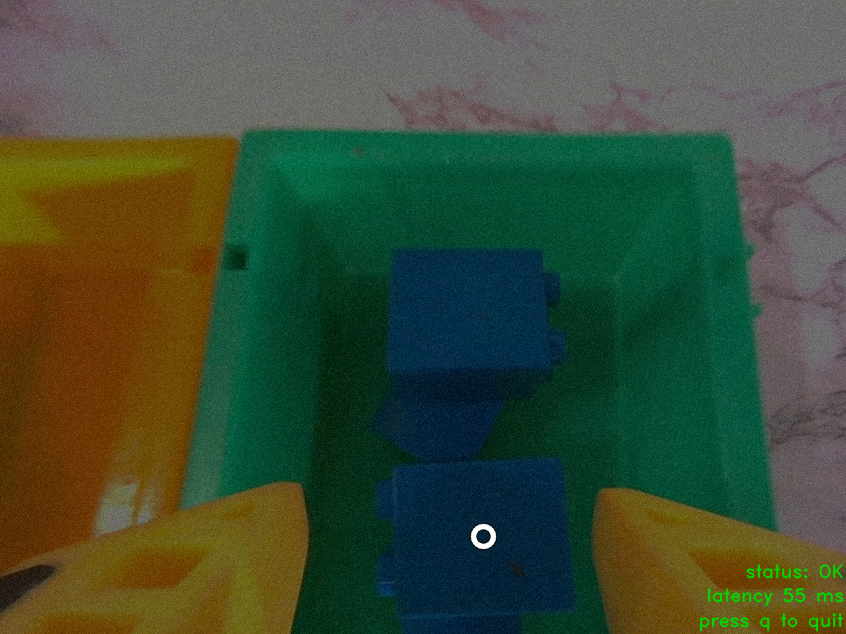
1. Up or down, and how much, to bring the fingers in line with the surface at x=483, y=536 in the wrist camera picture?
2.4 cm down
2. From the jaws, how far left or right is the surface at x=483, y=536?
0.7 cm right
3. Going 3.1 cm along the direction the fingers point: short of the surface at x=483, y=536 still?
no
